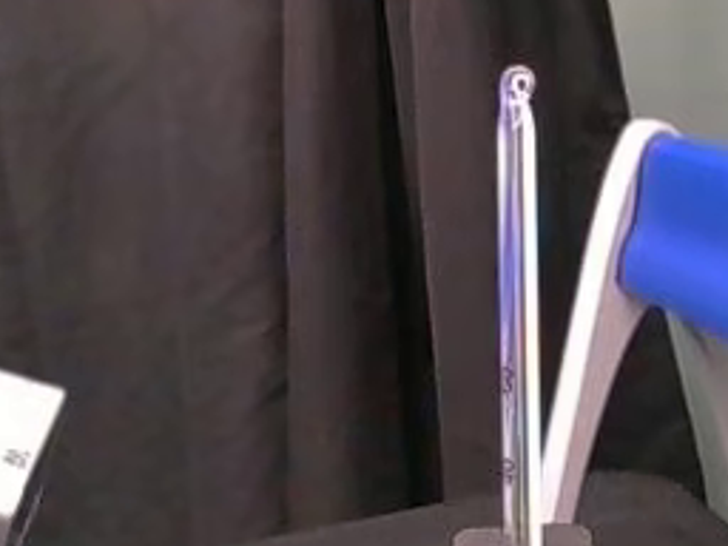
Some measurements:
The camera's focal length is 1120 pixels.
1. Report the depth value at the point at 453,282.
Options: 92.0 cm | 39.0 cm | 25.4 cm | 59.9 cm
92.0 cm
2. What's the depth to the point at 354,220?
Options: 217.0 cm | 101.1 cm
101.1 cm
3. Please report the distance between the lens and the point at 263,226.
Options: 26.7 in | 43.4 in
43.4 in
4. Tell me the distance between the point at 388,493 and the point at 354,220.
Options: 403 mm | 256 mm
256 mm
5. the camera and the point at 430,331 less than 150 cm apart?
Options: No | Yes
Yes
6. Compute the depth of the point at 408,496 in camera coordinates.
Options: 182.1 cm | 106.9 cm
106.9 cm
